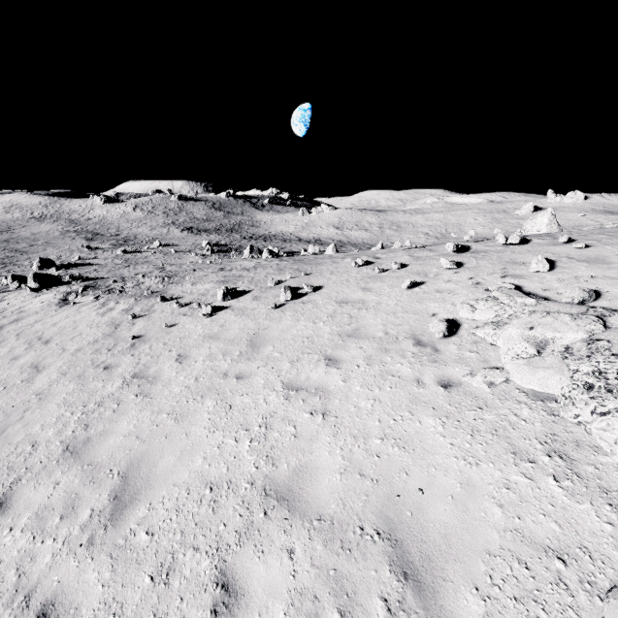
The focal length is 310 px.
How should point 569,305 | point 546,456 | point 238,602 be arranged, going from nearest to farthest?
point 238,602
point 546,456
point 569,305

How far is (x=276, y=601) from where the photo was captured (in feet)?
10.6

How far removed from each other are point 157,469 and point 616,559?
5.76 m

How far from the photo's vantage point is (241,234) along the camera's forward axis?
6868cm

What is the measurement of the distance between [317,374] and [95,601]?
4.38 meters

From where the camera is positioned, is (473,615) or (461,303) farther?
(461,303)

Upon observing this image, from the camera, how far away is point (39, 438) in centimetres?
617

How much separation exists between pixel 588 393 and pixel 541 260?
5.71 metres

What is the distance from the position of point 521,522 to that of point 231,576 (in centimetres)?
327

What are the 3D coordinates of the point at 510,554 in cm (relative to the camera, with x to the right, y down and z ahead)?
(205, 250, 316)

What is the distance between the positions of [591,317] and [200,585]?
7.12 metres

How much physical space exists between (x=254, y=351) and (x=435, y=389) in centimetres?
435

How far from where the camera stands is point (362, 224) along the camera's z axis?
247ft

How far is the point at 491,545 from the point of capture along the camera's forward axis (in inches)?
128

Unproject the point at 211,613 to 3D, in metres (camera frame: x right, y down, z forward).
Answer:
(-1.01, 3.17, 3.23)

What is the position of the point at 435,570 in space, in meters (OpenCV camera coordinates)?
(1.29, 2.68, 3.17)

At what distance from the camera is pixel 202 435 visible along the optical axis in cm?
554

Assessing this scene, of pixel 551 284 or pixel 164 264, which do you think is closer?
pixel 551 284

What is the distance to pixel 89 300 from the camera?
15826mm

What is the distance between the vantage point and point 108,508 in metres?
4.50

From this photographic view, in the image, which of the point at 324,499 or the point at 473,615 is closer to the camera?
the point at 473,615

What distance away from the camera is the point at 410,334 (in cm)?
712

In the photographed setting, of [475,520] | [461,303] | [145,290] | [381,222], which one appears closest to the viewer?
[475,520]
